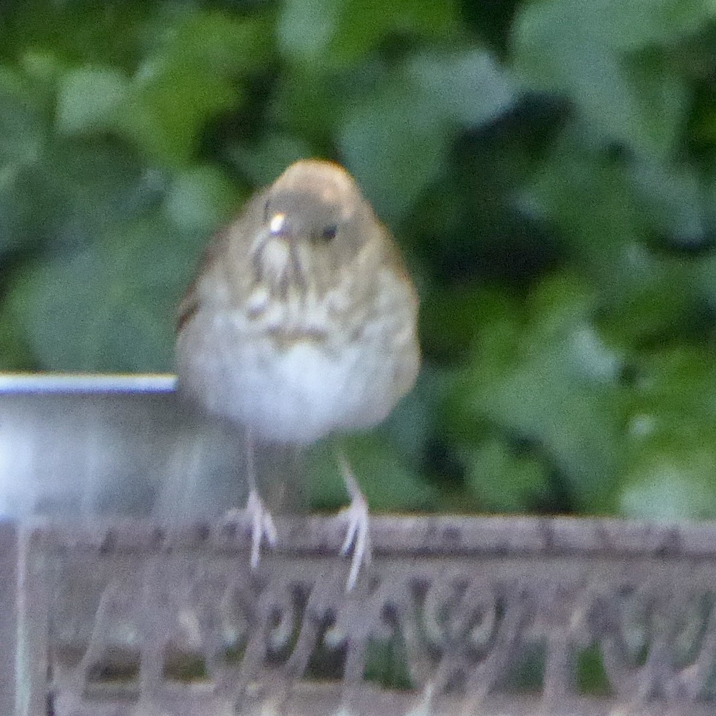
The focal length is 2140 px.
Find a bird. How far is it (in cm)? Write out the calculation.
Position in the image: (301, 327)
Opposite edges: (305, 159), (348, 588)
Apparent span = √((348 - 305)² + (588 - 159)²) = 431 px
Real span ≈ 12.5 cm
Distance from the camera = focal length × real span / apparent span = 2140 × 12.5 / 431 = 62.1 cm
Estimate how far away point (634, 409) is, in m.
0.629
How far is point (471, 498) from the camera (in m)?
0.669
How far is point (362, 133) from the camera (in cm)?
65.8
